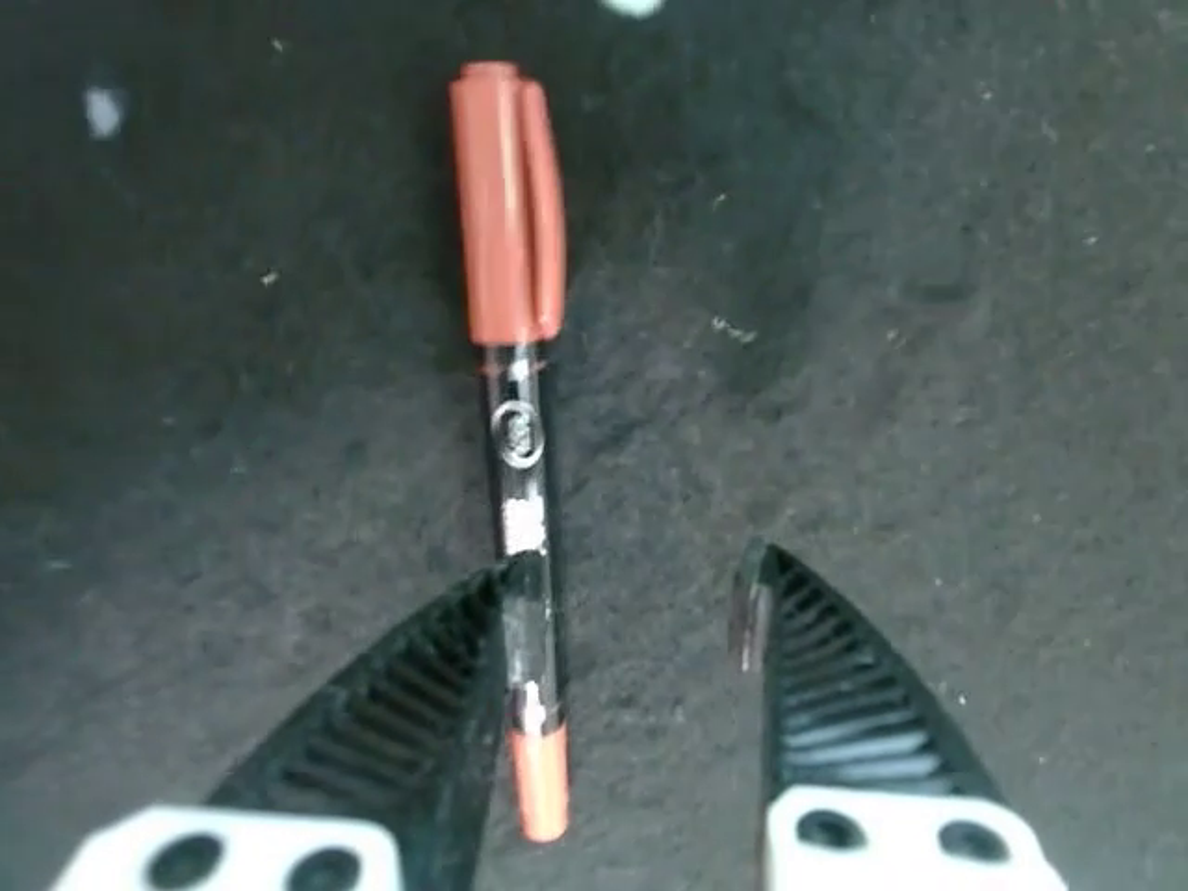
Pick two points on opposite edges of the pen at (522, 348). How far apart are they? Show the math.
Physical size ≈ 14.3 cm
Edges: (499, 64), (562, 834)
Size in the image = √((562 - 499)² + (834 - 64)²) = 773 px
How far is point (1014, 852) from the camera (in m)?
0.08
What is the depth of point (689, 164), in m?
0.15
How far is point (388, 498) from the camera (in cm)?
15.3
